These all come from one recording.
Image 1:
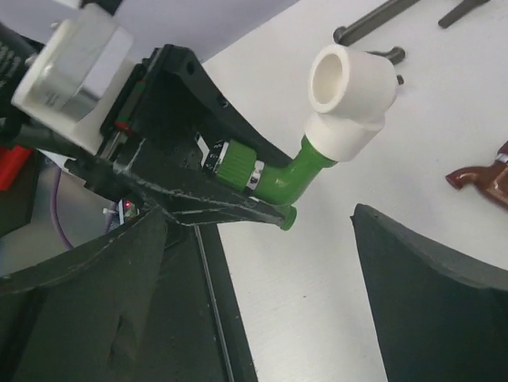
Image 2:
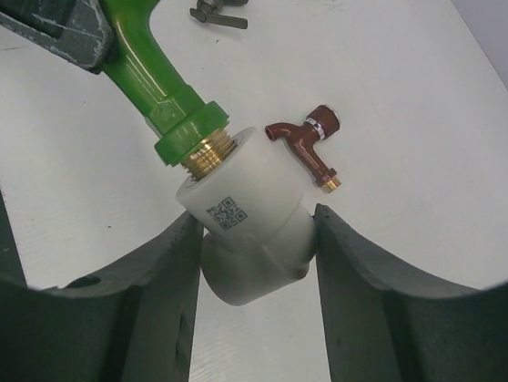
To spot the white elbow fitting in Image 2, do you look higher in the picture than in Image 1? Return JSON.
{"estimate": "no"}
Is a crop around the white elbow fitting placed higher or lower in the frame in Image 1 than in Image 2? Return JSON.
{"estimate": "higher"}
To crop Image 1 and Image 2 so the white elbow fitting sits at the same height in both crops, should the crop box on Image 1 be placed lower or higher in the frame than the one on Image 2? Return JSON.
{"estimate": "higher"}
